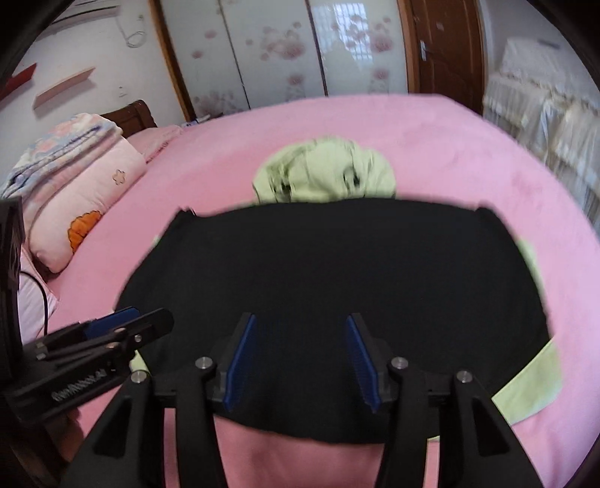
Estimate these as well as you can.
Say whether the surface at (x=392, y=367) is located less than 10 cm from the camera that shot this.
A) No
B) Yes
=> B
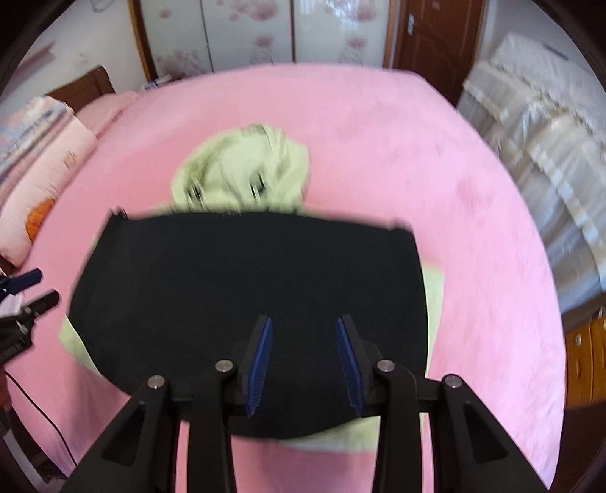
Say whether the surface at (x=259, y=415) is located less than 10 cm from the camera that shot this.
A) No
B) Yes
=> A
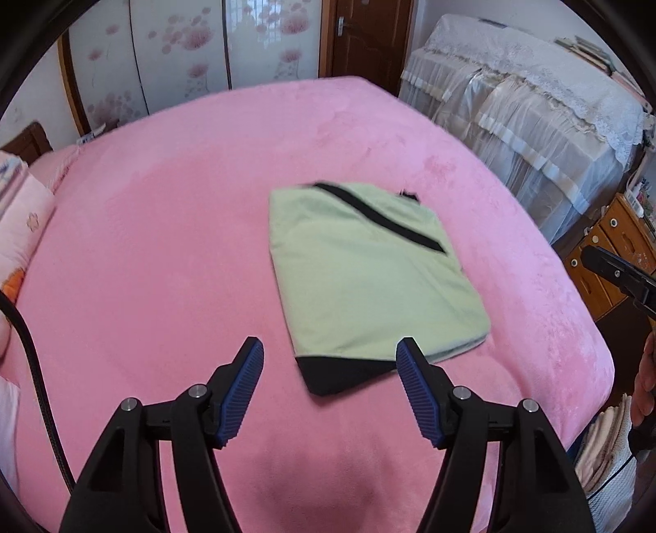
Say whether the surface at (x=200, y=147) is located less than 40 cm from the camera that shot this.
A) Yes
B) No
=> B
